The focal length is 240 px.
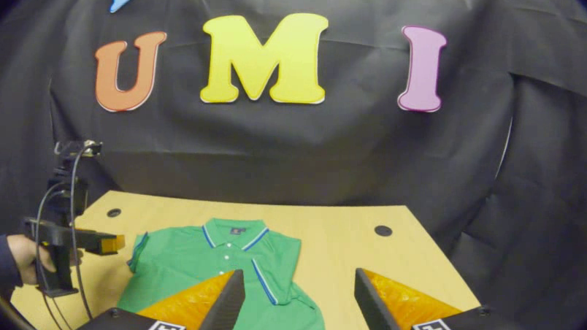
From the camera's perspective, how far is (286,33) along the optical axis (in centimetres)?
56.1

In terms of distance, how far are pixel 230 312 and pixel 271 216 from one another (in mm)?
593

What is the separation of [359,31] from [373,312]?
2.329 feet

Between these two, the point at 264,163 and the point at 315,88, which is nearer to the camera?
the point at 315,88

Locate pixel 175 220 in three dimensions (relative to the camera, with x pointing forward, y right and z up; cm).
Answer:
(61.9, -35.3, -18.7)

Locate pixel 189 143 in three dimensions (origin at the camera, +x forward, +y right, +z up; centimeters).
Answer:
(67.7, -32.3, 7.8)

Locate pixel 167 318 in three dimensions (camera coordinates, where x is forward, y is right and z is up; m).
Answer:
(0.074, -0.059, -0.080)

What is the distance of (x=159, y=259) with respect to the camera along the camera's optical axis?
45.0cm

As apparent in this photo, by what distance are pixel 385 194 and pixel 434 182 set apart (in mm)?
183

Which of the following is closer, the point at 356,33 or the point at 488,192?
the point at 356,33

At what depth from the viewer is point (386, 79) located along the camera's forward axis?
1.946 ft

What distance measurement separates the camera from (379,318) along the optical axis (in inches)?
3.33

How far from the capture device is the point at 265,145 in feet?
2.232

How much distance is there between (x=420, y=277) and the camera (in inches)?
16.47

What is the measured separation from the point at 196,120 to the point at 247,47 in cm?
28.5

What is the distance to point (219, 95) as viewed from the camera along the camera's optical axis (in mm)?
628

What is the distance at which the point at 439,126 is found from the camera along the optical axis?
0.628m

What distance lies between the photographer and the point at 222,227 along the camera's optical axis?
24.26 inches

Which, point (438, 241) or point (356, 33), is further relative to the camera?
point (438, 241)

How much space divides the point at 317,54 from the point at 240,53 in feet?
0.704

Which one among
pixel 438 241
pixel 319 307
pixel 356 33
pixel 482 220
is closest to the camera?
pixel 319 307

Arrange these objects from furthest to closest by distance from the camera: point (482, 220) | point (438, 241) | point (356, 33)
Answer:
point (438, 241) → point (482, 220) → point (356, 33)

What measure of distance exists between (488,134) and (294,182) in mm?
721
